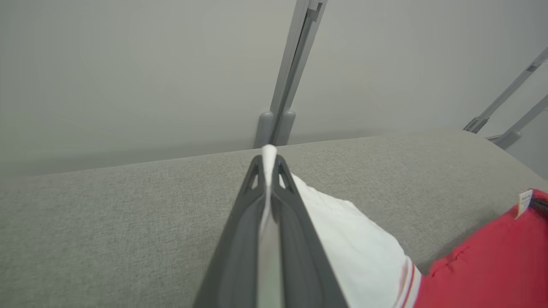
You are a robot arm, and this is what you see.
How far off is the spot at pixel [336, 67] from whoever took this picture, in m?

0.533 m

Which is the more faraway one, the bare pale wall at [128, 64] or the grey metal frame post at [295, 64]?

the grey metal frame post

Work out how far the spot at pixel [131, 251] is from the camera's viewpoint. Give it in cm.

16.1 cm

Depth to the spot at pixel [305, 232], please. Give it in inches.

2.5 in

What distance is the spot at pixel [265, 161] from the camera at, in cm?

9.3 cm

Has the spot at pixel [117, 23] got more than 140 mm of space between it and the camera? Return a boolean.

true

